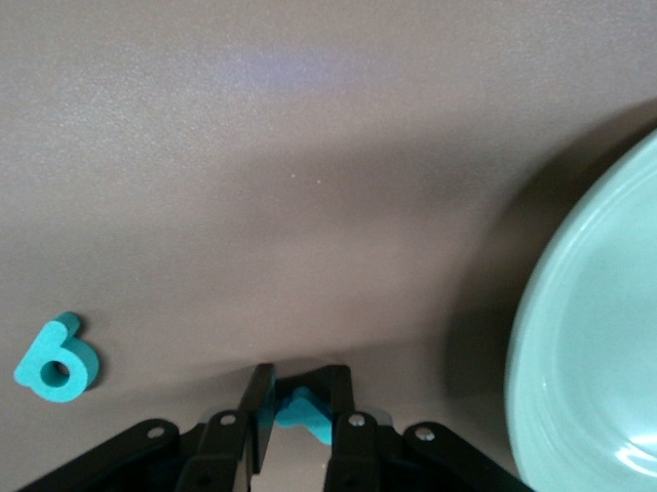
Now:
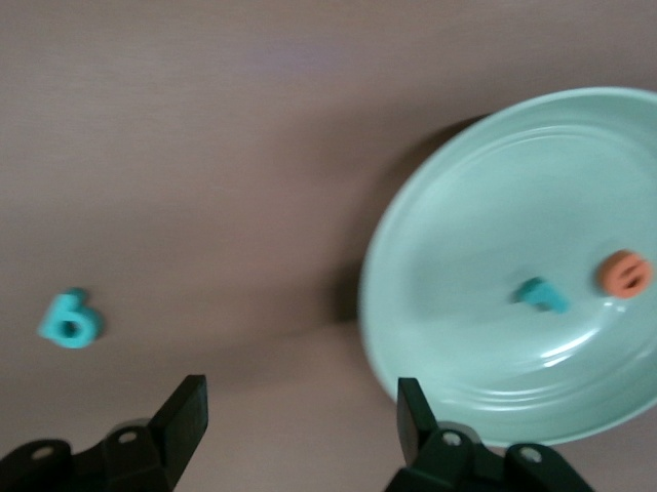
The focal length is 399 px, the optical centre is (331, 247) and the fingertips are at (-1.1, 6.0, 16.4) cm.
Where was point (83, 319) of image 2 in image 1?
[75, 360]
